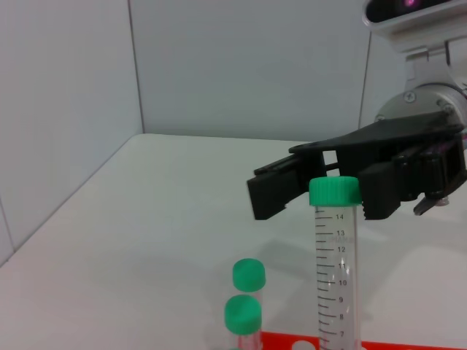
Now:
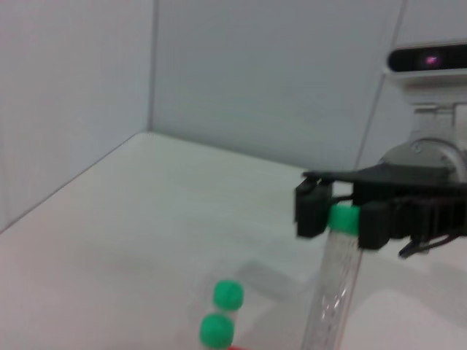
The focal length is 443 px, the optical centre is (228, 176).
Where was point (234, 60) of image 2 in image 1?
[215, 44]
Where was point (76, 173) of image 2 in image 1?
[75, 186]
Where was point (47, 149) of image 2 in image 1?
[40, 165]
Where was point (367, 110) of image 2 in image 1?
[360, 71]
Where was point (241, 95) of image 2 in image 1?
[229, 79]
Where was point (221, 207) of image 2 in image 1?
[228, 194]
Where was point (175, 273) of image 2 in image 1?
[192, 268]
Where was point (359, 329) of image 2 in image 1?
[392, 292]
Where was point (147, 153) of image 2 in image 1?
[144, 154]
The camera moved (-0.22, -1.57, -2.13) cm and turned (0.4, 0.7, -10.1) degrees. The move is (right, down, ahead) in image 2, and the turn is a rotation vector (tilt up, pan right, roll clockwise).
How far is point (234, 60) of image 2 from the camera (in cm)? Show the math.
Match in image 1: (215, 44)
Lens distortion: small
With the camera's turn undone = (215, 44) rotated by (-0.4, -0.7, 10.1) degrees = (233, 47)
Shift in y = 47 - 60 = -13 px
Pixels from centre = 47 - 176 = -129 px
Depth = (focal length * move down - pixels from centre * move ahead) / shift = (443 * (-1.57) - (-129) * (-2.13)) / (-13) = (-695.51 - 274.77) / (-13) = -970.28 / (-13) = 74.6 cm
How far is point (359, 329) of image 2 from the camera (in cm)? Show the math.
Match in image 1: (392, 292)
Lens distortion: small
With the camera's turn undone = (392, 292) rotated by (-0.4, -0.7, 10.1) degrees = (363, 321)
Shift in y = 321 - 329 = -8 px, too small to triangulate
Estimated depth ~ 45.8 cm
